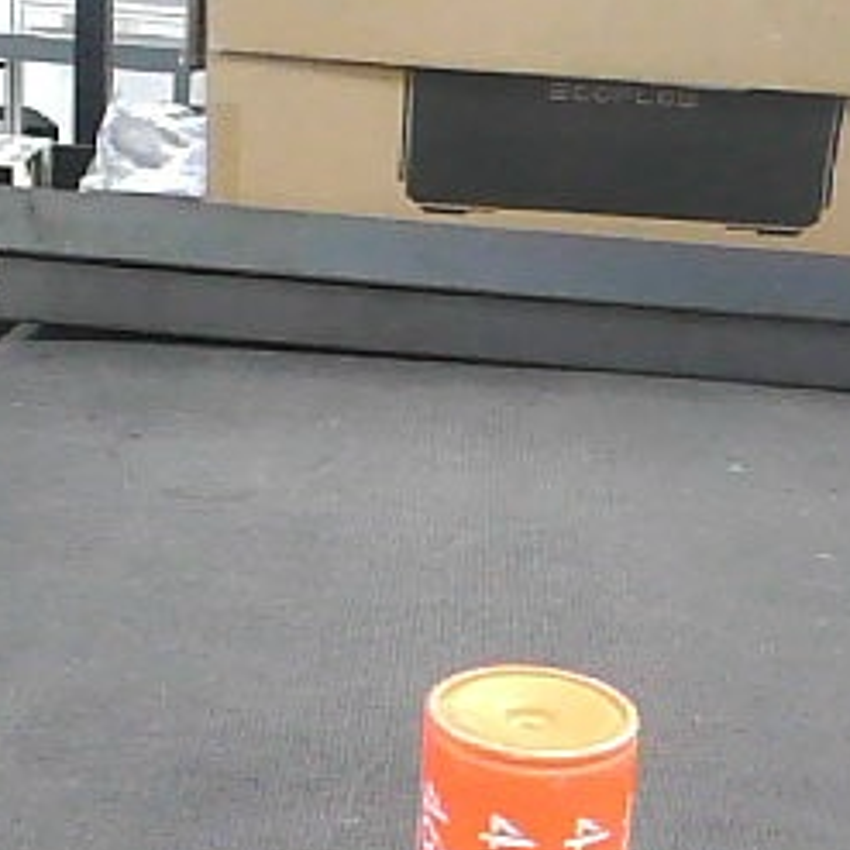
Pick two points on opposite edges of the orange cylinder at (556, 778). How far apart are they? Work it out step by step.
Physical size ~ 4.4 cm
Edges: (420, 764), (636, 787)
Apparent size = sqrt((636 - 420)**2 + (787 - 764)**2) = 217 px
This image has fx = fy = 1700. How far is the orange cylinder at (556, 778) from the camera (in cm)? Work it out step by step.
Distance from the camera = focal length * physical size / apparent size = 1700 * 4.4 / 217 = 34.5 cm
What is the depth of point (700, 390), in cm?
93.9
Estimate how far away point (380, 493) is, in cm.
73.4
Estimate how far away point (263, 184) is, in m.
0.946
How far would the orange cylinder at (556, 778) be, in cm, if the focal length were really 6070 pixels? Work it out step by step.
Distance from the camera = focal length * physical size / apparent size = 6070 * 4.4 / 217 = 123.1 cm
